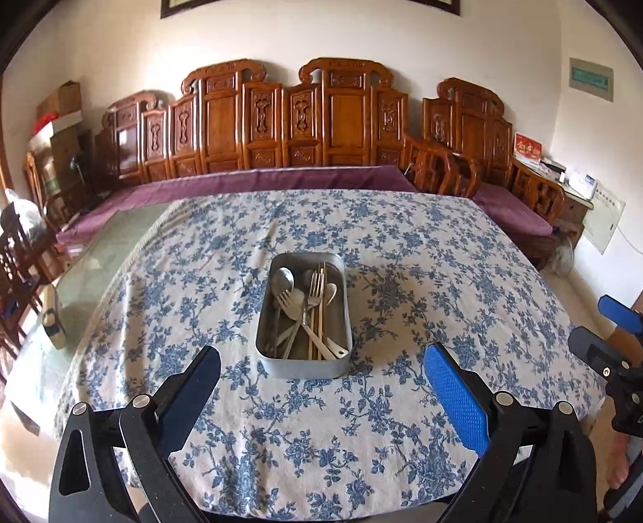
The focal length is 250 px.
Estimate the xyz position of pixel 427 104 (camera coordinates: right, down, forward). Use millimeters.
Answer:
(616, -929, 1193)

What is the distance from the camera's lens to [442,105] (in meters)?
1.187

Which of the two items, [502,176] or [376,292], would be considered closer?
[376,292]

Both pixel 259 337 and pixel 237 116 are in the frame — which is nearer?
pixel 259 337

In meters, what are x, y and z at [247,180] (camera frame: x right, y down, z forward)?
(-0.361, -0.404, 1.175)

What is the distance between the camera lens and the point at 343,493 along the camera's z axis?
0.633 feet

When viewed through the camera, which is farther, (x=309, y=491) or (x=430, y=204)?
(x=430, y=204)

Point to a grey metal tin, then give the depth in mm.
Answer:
(301, 368), 292 mm

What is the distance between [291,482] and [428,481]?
0.529ft

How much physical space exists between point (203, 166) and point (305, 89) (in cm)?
73.1

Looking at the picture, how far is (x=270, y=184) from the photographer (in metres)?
1.118

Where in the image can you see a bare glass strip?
(105, 250)

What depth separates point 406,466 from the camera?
0.215 m

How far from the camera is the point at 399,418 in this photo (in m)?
0.267

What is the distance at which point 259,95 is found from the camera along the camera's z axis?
1.158 m

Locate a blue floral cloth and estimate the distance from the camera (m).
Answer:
(406, 283), 0.462 m

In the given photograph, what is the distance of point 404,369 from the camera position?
1.061 ft

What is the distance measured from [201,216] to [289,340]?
1.635ft

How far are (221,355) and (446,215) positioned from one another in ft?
2.277

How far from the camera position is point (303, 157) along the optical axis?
132.6cm
